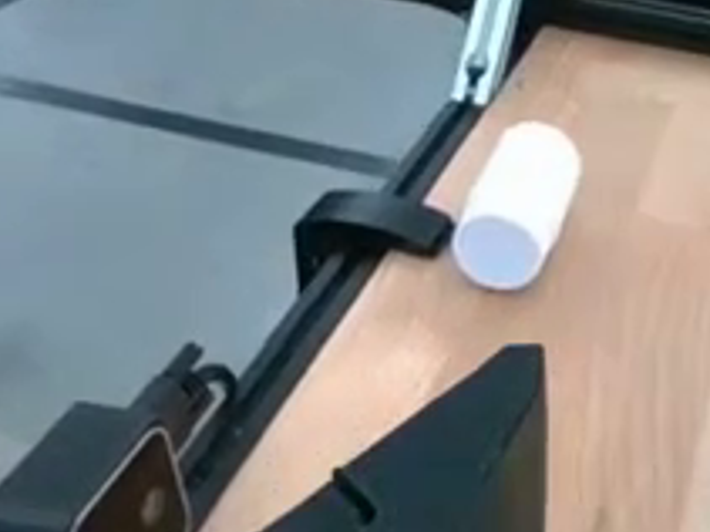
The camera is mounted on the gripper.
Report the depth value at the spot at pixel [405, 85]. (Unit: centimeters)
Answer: approximately 235.9 centimeters
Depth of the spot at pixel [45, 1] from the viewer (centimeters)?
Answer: approximately 273.2 centimeters
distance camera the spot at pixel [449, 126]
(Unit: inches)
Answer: approximately 21.1 inches
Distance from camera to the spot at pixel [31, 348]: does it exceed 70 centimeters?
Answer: yes
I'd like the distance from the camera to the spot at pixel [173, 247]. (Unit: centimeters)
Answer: approximately 190.5 centimeters
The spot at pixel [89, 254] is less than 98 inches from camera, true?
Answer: yes
